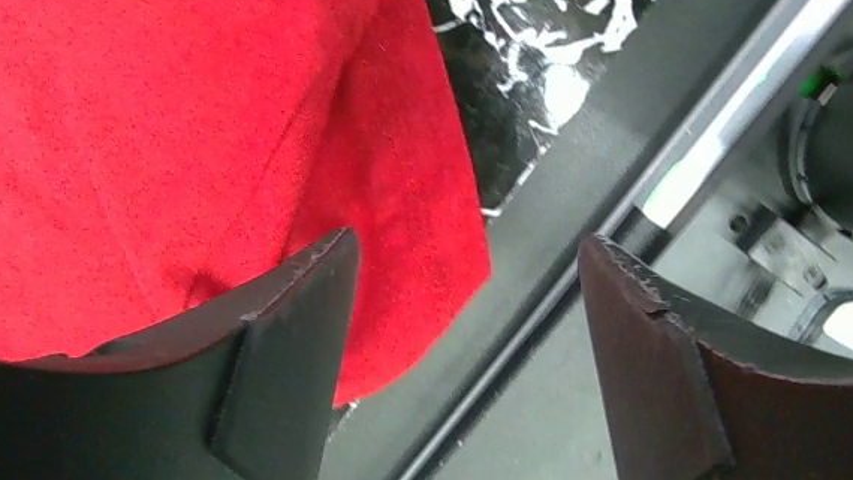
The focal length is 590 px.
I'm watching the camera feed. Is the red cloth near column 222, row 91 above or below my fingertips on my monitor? The red cloth near column 222, row 91 appears above the fingertips in the picture.
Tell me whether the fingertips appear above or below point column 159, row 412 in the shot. In the shot, the fingertips are above point column 159, row 412.
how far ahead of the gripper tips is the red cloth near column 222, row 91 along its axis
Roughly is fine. 6 cm more.
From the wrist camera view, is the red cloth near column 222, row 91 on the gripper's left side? yes
